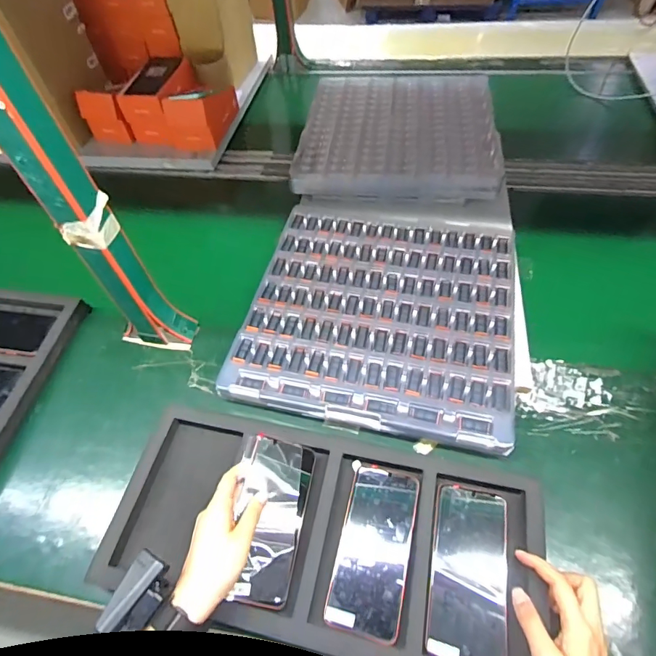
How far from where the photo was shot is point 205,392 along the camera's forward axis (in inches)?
25.47

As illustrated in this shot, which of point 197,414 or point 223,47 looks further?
point 223,47

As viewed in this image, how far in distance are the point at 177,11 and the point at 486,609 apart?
1.301 m

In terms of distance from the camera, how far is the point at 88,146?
1043mm

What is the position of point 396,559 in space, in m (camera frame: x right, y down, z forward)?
(0.077, 0.260, 0.477)

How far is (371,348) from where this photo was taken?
0.613 meters

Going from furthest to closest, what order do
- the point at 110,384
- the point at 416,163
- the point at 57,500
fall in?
the point at 416,163
the point at 110,384
the point at 57,500

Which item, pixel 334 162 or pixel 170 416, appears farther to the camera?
pixel 334 162

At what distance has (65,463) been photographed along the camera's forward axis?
589 millimetres

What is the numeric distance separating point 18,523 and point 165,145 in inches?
32.76

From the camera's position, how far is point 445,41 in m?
1.640

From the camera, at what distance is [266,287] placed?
69.2cm

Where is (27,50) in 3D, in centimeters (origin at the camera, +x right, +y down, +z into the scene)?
(-61.9, -57.1, 87.3)

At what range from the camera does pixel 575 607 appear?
0.412m

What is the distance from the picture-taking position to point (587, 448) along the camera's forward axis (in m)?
0.544

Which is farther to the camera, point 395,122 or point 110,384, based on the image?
point 395,122

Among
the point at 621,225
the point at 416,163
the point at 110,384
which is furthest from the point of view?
the point at 621,225

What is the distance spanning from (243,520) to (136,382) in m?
0.310

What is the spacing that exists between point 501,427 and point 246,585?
13.68 inches

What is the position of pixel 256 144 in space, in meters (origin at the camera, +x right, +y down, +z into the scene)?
(-0.240, -0.617, 1.423)

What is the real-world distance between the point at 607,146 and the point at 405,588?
3.920ft

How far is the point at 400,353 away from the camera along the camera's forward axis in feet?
1.987

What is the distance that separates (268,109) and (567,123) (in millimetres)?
880
